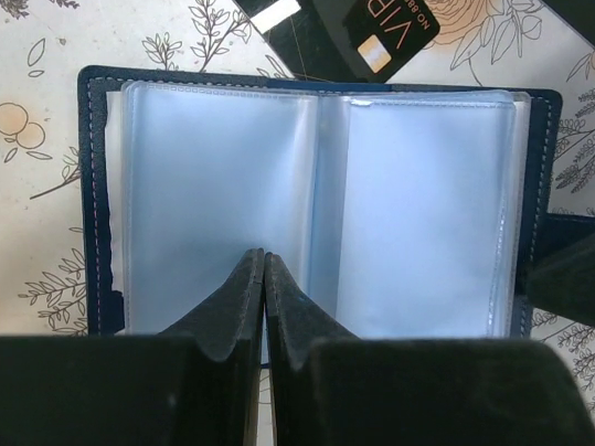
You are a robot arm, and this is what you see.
From where the picture was taken, the spot at pixel 200,274 is about 145 millimetres away.
The distance separating the spot at pixel 163,50 and the spot at pixel 80,139 is roughly 39 millimetres.
In this image, the depth of the spot at pixel 280,112 is roughly 140 millimetres.
The spot at pixel 273,171 has a depth from the camera of 144 millimetres.
When the spot at pixel 402,224 and the spot at pixel 582,96 are compared by distance to the camera, the closer is the spot at pixel 402,224.
In this image, the depth of the spot at pixel 80,139 is roughly 130 millimetres.
The distance between the lens and the spot at pixel 163,50 is 135 millimetres.
